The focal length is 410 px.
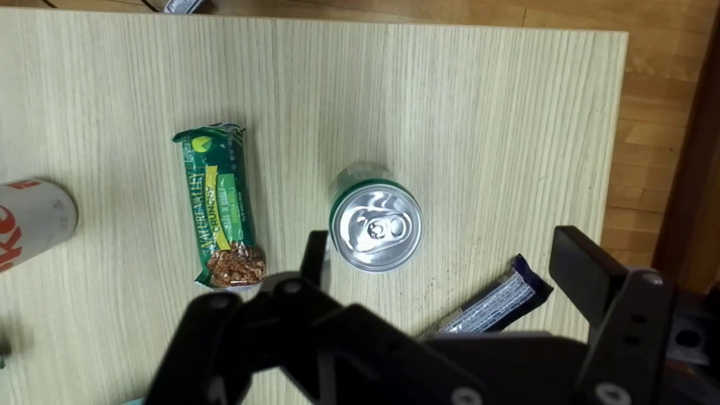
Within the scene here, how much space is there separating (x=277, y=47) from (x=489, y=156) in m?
0.19

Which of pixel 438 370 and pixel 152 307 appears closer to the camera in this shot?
pixel 438 370

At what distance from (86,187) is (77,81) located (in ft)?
0.27

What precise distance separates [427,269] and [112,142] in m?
0.27

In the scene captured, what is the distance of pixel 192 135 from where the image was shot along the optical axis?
0.982 feet

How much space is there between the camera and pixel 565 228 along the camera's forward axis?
5.93 inches

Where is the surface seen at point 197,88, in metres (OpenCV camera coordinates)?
(-0.125, -0.087, 0.314)

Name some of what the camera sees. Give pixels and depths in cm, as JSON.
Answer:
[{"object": "green granola bar", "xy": [217, 196], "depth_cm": 30.8}, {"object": "upright green can", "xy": [376, 228], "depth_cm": 23.4}, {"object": "dark wrapped bar", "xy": [495, 304], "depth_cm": 35.4}]

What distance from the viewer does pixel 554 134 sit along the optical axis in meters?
0.34

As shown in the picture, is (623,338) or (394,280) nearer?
(623,338)

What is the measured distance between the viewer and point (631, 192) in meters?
1.00

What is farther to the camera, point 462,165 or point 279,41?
point 462,165

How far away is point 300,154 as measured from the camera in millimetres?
329

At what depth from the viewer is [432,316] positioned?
0.37 meters

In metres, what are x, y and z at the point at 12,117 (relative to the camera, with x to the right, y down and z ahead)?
(-0.264, -0.064, 0.311)

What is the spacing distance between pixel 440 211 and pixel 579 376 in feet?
0.90

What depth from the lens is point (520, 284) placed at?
1.158 ft

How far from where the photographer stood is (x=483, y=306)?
354mm
